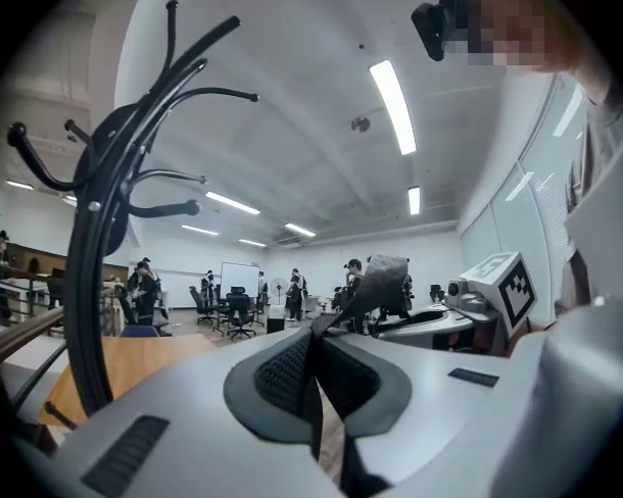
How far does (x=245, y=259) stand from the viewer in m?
5.556

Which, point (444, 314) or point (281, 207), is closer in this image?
point (444, 314)

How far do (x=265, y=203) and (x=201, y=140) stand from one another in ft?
7.593

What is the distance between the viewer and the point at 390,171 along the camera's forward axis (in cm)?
288.7

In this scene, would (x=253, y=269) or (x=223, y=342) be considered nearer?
(x=223, y=342)

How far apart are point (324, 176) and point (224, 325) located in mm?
4508

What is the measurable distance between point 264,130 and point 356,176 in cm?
208.3

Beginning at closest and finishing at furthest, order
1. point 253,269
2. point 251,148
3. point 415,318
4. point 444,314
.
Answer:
point 444,314 < point 415,318 < point 251,148 < point 253,269

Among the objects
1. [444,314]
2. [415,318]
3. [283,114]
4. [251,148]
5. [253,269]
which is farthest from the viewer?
[253,269]

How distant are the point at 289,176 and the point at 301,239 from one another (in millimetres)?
2809

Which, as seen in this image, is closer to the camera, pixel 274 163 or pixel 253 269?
pixel 274 163

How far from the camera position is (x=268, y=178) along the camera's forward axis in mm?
3166

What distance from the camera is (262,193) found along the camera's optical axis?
367.4 cm

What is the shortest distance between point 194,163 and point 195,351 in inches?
128.92

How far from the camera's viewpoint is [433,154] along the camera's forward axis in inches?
86.23

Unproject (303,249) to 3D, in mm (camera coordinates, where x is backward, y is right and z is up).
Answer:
(-5883, -296, -20)

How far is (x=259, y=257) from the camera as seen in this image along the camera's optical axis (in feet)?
18.856

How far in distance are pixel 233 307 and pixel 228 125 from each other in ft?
10.700

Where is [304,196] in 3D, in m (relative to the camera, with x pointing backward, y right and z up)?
(-3.941, -0.175, 1.392)

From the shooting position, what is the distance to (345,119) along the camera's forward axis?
187.6cm

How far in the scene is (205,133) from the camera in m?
1.855

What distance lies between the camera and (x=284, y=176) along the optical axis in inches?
124.48

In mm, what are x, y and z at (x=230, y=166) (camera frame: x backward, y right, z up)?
(-2692, -1633, 1672)
